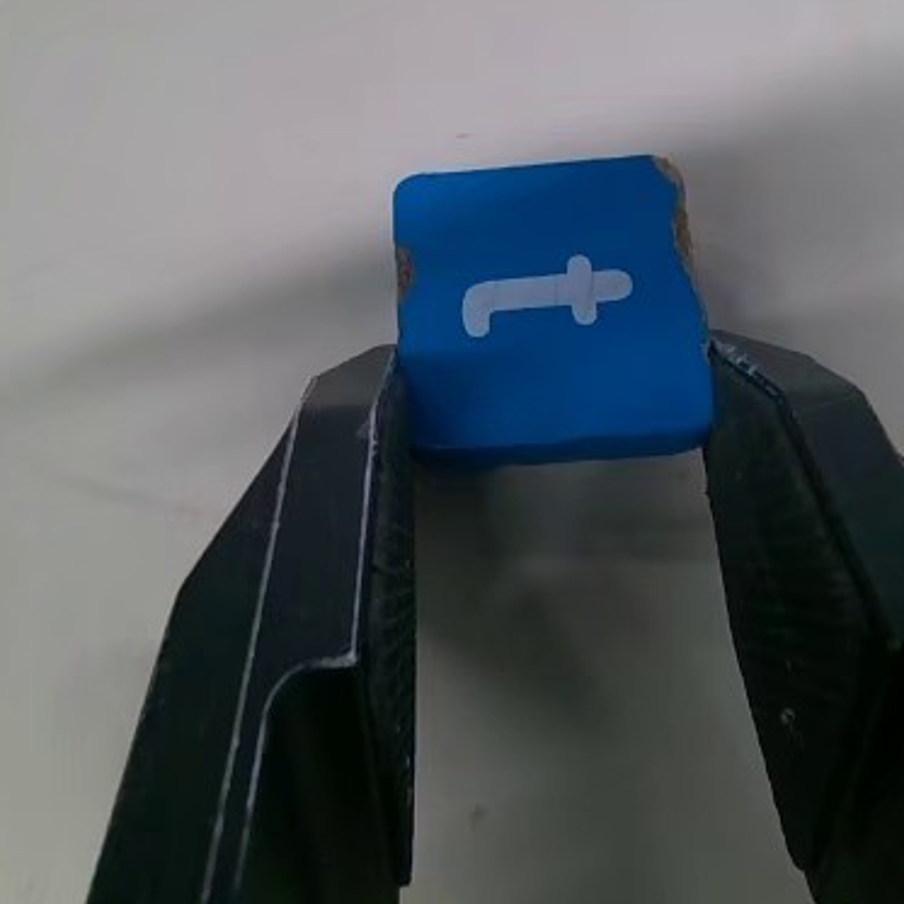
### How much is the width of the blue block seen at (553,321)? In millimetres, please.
It measures about 30 millimetres.

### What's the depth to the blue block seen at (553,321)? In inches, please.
3.8 inches or so.

